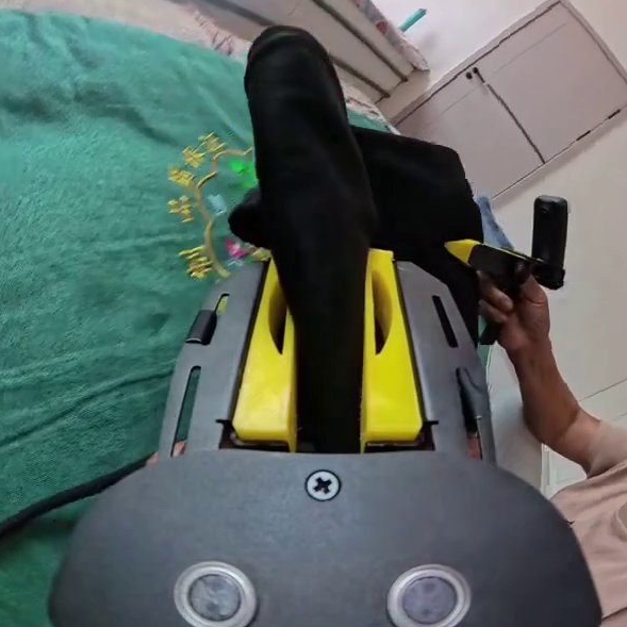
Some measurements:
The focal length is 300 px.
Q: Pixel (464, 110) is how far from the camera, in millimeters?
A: about 2293 millimeters
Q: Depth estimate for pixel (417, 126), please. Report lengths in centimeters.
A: about 261.0 centimeters
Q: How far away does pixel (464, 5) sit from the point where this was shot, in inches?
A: about 67.3 inches
